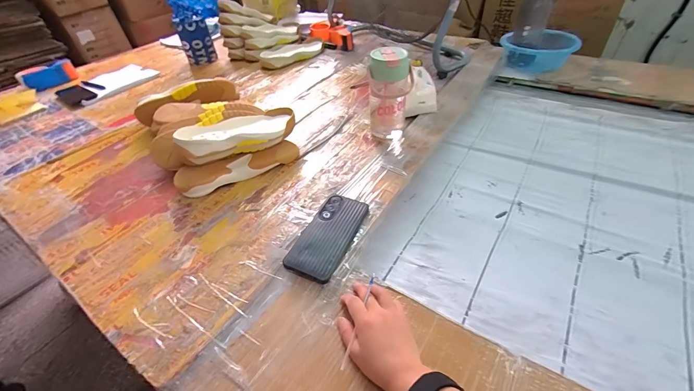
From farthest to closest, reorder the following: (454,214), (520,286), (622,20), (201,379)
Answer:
(622,20) > (454,214) > (520,286) > (201,379)

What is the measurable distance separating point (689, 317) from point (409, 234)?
405mm

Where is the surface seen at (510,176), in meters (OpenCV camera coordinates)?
(0.357, -0.040, 0.694)

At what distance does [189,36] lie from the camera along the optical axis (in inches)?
45.53

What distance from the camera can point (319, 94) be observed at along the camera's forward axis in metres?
0.945

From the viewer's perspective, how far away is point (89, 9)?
2.034 m

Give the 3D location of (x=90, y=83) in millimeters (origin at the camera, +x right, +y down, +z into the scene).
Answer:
(-907, -395, 1127)

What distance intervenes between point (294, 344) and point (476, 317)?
26.1cm

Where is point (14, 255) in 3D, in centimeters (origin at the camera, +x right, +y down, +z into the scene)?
(-139.9, 25.1, 134.0)

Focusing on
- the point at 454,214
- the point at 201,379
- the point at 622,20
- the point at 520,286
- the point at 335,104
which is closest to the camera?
the point at 201,379

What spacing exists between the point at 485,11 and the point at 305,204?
193.9 cm

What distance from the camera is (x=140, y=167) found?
71.9cm

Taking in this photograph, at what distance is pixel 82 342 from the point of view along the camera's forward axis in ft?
3.888

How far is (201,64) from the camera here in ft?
3.928

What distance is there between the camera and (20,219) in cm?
61.9

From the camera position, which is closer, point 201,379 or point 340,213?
point 201,379

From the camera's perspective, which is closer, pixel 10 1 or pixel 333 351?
pixel 333 351

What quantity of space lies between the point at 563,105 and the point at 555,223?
1.645 feet

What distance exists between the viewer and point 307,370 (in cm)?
39.1

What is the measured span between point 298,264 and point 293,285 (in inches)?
1.26

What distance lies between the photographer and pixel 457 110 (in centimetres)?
82.7

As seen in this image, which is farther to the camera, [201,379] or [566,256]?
[566,256]

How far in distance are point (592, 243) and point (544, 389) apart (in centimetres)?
30.8
